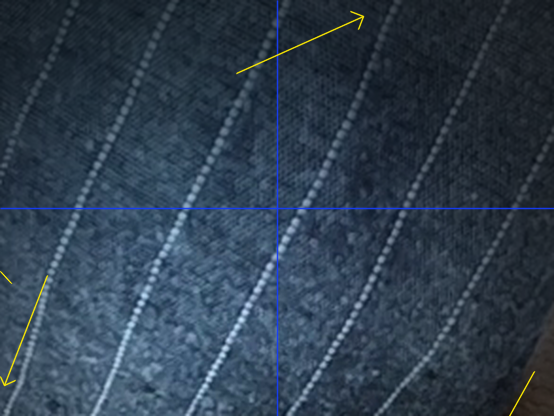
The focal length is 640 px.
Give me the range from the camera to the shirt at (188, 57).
8.6 cm
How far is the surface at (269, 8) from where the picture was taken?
8.4 cm
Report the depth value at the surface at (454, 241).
8.7 cm
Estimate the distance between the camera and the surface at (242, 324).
9.0 cm
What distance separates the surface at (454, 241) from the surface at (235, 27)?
4.2 cm
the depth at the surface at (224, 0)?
8.5 cm
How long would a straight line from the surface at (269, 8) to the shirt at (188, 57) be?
1.3 cm
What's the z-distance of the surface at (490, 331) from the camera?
8.9 cm
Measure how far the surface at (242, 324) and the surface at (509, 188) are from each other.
4.2 cm
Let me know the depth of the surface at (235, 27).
8.5 cm
